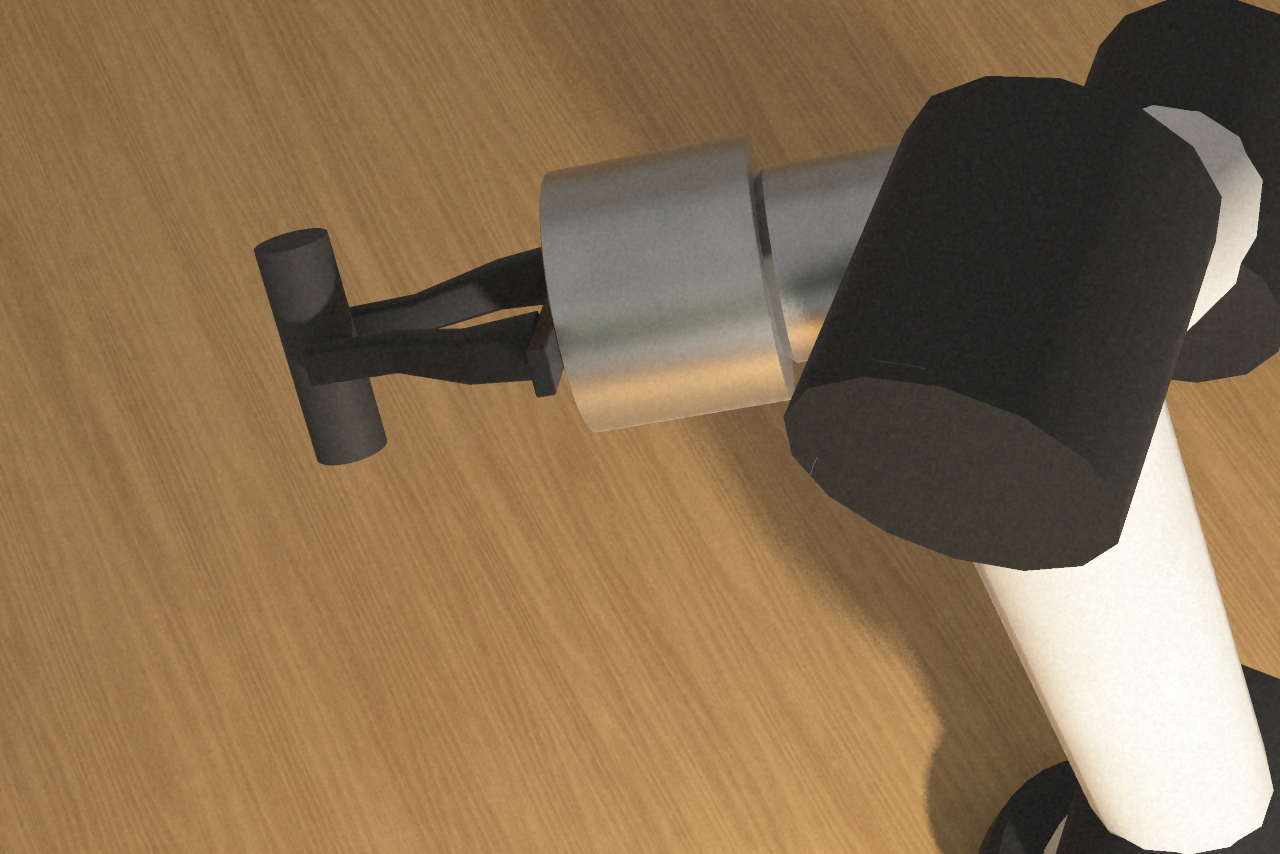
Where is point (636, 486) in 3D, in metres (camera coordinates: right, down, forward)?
(-0.002, 0.027, 0.839)

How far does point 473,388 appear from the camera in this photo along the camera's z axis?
33.84 inches

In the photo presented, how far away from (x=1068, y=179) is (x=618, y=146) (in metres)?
0.540

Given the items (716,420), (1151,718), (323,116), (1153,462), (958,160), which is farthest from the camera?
(323,116)

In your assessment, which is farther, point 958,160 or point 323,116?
point 323,116

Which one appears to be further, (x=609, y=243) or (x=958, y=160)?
(x=609, y=243)

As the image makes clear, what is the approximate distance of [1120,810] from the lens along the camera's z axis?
1.896ft

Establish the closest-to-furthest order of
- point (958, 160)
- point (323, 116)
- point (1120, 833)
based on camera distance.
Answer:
point (958, 160), point (1120, 833), point (323, 116)

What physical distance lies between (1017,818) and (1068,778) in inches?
1.08

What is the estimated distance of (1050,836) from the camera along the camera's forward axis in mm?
735

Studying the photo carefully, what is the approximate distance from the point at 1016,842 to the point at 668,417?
0.902 feet

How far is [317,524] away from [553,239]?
32.5cm

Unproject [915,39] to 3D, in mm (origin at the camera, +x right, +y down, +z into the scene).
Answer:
(142, -200, 954)

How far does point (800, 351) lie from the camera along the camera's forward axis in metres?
0.557

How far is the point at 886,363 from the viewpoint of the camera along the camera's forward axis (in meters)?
0.384

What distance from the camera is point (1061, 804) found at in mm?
741

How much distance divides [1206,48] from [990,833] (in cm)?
34.6

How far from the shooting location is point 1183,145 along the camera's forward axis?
0.411 meters

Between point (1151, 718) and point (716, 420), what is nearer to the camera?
point (1151, 718)

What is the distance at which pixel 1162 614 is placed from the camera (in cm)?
48.1

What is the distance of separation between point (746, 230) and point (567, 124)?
41.3 centimetres

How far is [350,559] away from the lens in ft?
2.692

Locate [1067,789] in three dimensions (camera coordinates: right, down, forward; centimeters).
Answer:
(17.2, 14.6, 74.4)
